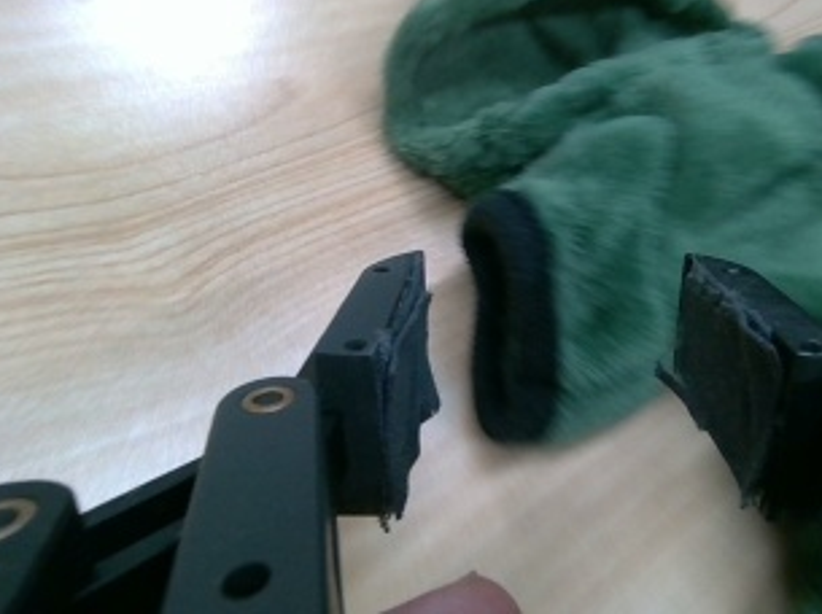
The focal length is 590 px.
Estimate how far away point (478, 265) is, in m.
0.124
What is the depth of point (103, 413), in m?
0.110
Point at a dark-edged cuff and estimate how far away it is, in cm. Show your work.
Location: (510, 321)
Edges: (502, 189), (521, 441)
Size in the image = sqrt((521 - 502)**2 + (441 - 189)**2) = 253 px
Actual size ~ 5.5 cm
Distance = focal length * actual size / size in the image = 590 * 5.5 / 253 = 12.8 cm
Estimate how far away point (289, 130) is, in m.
0.155
